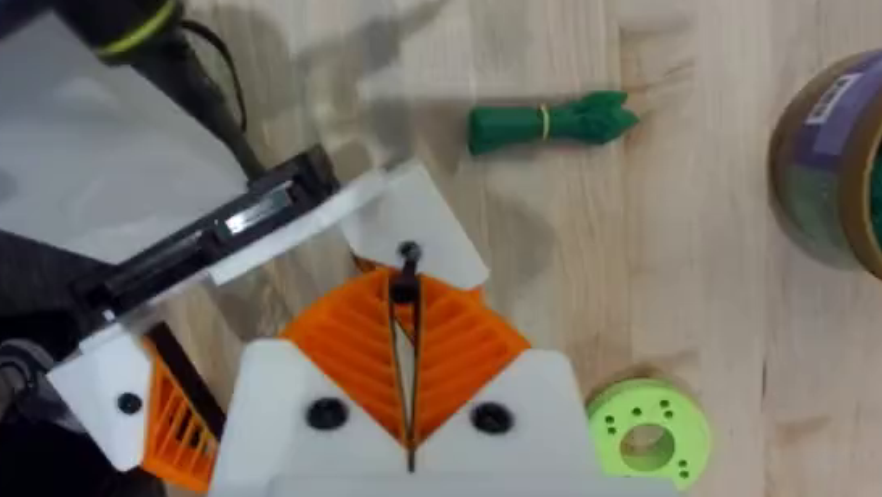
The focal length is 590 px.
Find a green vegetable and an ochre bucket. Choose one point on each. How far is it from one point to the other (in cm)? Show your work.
Green vegetable: pixel (550, 123), depth ≈ 36.1 cm
Ochre bucket: pixel (857, 167), depth ≈ 28.8 cm
Gap in the image plane ≈ 13.6 cm
Depth gap = 36.1 - 28.8 = 7.3 cm
Total distance = √(gap in the image plane² + depth gap²) = √(13.6² + 7.3²) = 15.4 cm
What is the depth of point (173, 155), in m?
0.170
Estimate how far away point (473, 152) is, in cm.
38.1
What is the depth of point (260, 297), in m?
0.418
